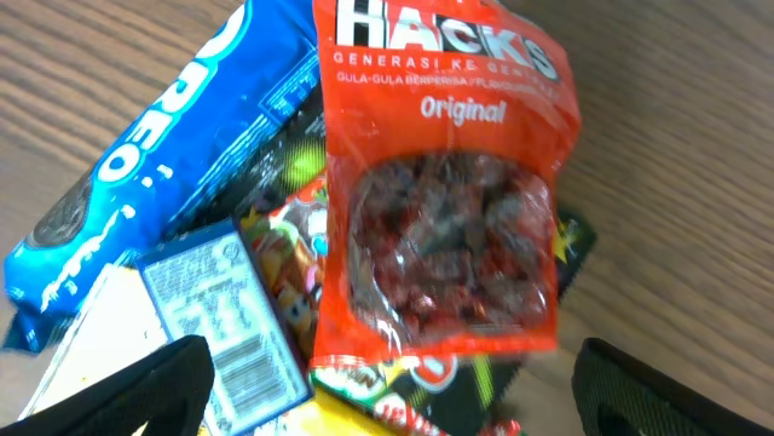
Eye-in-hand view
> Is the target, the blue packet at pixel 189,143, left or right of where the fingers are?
left
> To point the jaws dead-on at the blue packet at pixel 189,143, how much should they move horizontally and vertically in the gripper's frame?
left: 75mm, up: 32mm
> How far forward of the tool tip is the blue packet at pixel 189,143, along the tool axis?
75mm
